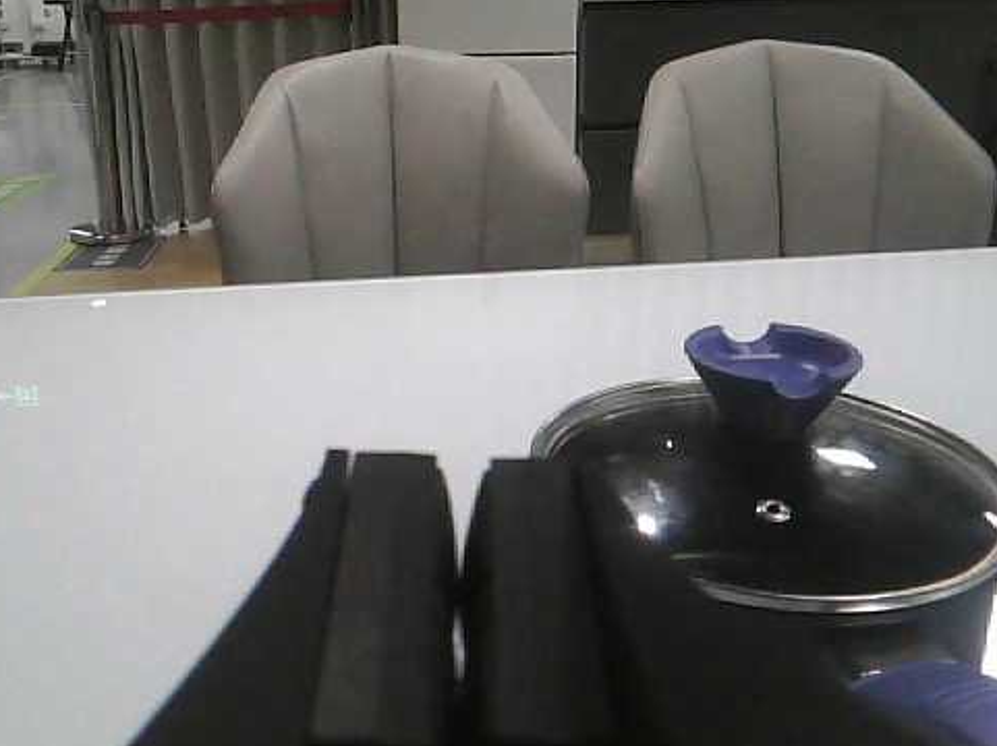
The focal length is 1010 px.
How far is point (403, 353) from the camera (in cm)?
75.2
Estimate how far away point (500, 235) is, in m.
1.373
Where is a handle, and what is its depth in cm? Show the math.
Position in the image: (772, 382)
Edges: (705, 382), (846, 382)
Apparent span = 846 - 705 = 141 px
True span ~ 4.6 cm
Distance from the camera = focal length * true span / apparent span = 1010 * 4.6 / 141 = 33.0 cm
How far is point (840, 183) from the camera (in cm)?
140.8
